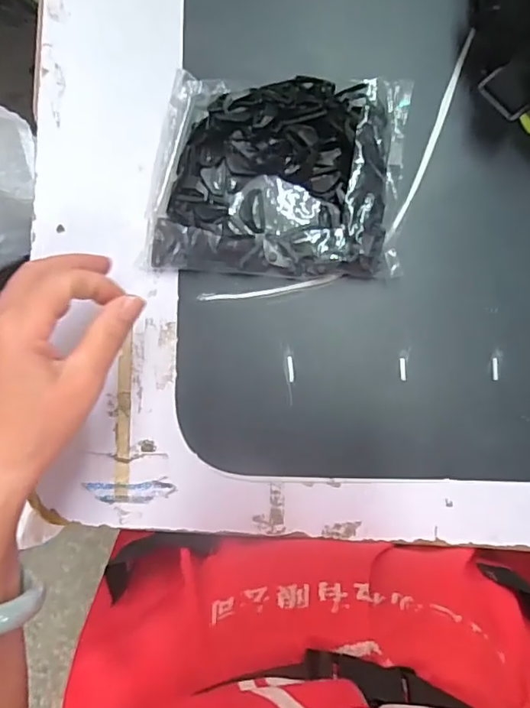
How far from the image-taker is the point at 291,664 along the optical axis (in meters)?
0.287

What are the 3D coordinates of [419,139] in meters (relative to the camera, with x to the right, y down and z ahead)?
(0.112, -0.155, 0.397)

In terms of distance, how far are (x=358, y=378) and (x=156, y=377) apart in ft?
0.477

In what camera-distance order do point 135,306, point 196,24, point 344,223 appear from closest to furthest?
point 135,306
point 344,223
point 196,24

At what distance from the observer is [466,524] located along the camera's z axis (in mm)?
377

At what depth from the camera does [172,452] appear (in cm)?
39.4

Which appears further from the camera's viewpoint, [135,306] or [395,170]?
[395,170]

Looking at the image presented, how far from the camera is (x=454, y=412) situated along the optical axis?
1.256 ft

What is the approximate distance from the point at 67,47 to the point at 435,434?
15.45 inches

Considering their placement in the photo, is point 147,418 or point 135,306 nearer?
point 135,306

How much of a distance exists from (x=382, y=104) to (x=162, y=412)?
0.263 meters

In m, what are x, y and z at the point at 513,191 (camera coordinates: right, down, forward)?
(0.175, -0.114, 0.386)

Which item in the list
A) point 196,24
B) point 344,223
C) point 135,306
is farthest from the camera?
point 196,24

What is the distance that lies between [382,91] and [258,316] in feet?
0.570

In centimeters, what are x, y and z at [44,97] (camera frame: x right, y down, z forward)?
(-16.4, -19.1, 40.9)

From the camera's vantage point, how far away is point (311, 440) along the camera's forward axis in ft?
1.272

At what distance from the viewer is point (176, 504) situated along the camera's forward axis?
39.0cm

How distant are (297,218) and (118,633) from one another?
31.7 cm

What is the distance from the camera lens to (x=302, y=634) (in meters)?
0.299

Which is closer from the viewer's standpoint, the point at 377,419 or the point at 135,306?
the point at 135,306

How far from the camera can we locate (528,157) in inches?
15.27

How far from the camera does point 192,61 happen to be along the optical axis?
0.409 m

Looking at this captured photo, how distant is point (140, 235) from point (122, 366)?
0.315 ft
